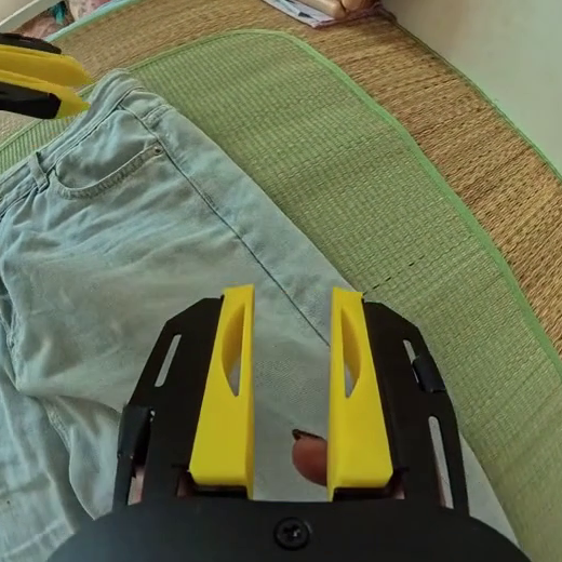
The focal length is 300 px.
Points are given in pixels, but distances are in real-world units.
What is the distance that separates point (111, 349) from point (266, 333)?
4.57 inches

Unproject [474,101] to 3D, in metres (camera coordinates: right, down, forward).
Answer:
(0.244, -0.233, 0.298)

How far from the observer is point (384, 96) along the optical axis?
292 millimetres

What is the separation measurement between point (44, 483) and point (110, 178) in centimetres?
26.3

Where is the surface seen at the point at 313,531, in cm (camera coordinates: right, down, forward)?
(0.6, 4.4, 4.2)

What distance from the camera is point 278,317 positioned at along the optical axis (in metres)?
0.215

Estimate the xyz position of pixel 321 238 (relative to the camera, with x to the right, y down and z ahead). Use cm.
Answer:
(3.2, -3.4, 23.9)

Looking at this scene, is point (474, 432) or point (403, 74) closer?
point (474, 432)

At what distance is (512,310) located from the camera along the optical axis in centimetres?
22.7

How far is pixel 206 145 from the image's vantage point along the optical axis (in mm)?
251

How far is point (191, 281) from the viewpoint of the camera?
0.219 meters

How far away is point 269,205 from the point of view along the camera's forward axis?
0.239m

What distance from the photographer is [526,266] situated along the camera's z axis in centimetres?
24.2

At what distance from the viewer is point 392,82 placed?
11.78 inches

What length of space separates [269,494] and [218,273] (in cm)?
16.5

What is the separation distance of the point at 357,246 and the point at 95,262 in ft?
0.692

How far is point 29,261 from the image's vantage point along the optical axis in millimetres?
210

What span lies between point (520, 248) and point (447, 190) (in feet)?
0.318

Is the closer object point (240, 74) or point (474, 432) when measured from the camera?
point (474, 432)

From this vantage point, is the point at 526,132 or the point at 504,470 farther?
the point at 526,132

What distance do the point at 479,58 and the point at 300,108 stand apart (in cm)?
25.9
